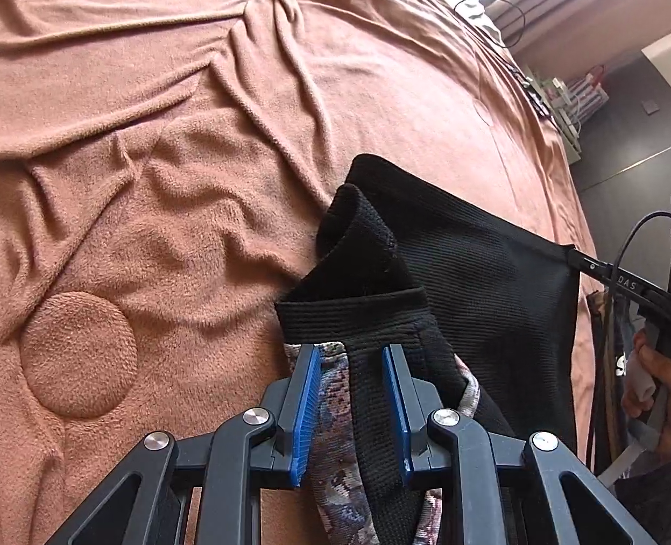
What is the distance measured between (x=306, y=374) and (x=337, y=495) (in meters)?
0.062

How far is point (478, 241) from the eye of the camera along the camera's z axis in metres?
0.220

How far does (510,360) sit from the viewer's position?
0.208 m

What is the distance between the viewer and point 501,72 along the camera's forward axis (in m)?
0.481

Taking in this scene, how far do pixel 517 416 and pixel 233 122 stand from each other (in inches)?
10.73

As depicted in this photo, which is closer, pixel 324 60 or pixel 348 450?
pixel 348 450

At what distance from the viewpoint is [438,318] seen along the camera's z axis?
18.8 centimetres

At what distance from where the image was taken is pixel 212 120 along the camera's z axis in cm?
15.7

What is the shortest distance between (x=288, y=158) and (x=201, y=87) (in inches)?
2.98

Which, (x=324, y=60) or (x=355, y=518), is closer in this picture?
(x=355, y=518)

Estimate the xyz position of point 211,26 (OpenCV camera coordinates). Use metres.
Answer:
(-0.097, -0.187, 0.188)

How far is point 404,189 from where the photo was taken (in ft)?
0.643

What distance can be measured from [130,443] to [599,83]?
1958 millimetres

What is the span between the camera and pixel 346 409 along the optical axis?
0.412 feet

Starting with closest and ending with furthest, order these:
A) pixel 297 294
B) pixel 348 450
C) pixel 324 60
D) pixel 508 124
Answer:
pixel 348 450 → pixel 297 294 → pixel 324 60 → pixel 508 124

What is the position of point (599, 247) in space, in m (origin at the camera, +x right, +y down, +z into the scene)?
(1.234, -0.112, 1.191)

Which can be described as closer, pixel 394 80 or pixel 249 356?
pixel 249 356

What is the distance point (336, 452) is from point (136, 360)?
0.088m

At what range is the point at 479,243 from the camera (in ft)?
0.723

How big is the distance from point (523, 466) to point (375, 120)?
0.838 ft

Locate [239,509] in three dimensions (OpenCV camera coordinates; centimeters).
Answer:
(-1.9, 4.6, 5.0)

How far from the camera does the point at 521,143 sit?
0.475 metres

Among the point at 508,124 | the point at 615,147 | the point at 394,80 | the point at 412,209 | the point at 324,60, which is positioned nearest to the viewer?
the point at 412,209
